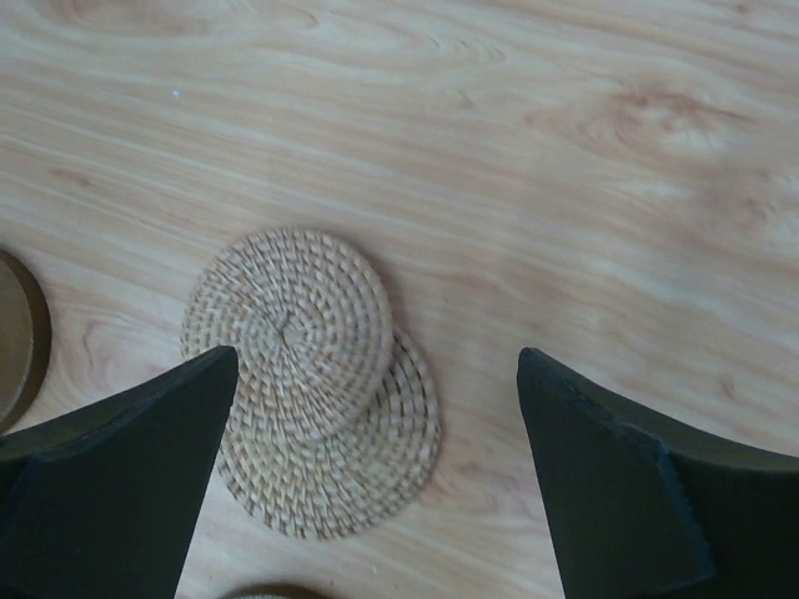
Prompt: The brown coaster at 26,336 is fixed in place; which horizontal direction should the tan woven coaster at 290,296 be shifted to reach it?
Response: left

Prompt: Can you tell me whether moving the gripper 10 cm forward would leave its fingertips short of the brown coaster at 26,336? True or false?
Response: false

